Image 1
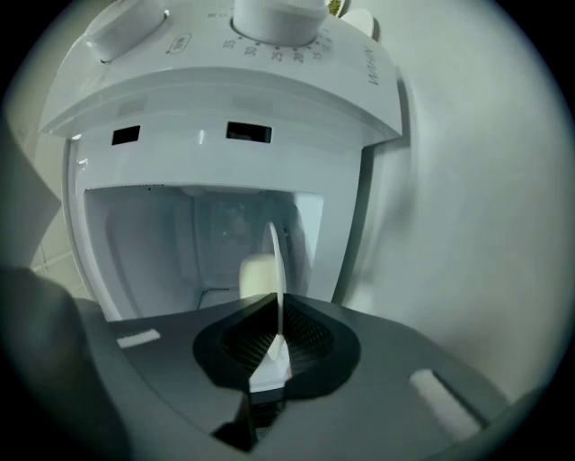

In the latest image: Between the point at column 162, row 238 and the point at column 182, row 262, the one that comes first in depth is the point at column 162, row 238.
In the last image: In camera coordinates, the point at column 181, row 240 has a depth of 27.3 centimetres.
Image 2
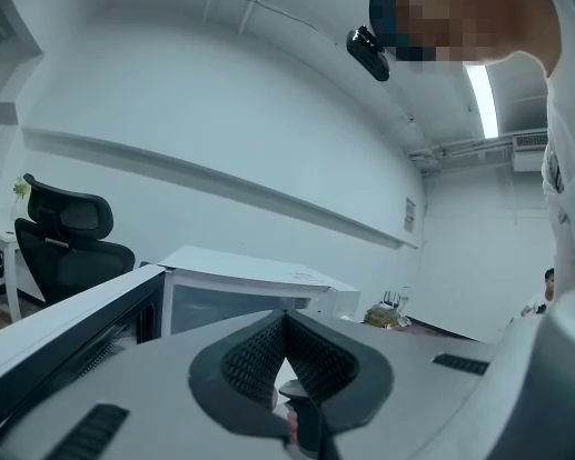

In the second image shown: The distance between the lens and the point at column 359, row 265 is 212.5 centimetres.
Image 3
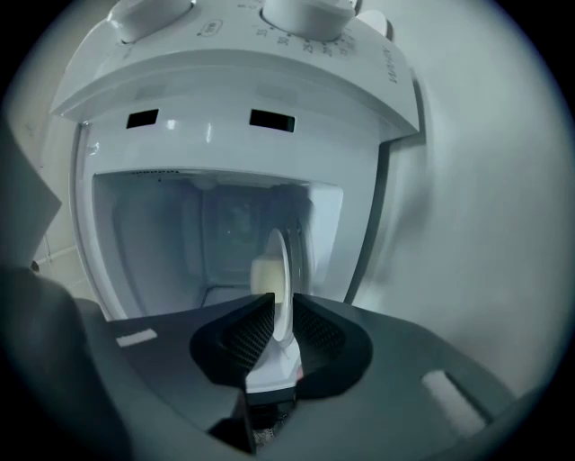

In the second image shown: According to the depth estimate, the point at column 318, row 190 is 157.7 centimetres from the camera.
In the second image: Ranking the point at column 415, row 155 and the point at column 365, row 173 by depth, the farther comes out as the point at column 415, row 155.
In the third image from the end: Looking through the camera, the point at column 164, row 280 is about 19.7 centimetres away.
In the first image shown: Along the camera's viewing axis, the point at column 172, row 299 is 21.3 centimetres out.
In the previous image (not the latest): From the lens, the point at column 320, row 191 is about 158.9 centimetres away.
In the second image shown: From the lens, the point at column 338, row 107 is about 168.7 centimetres away.
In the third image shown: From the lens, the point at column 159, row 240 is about 18.4 centimetres away.
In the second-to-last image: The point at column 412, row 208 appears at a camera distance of 256.4 centimetres.
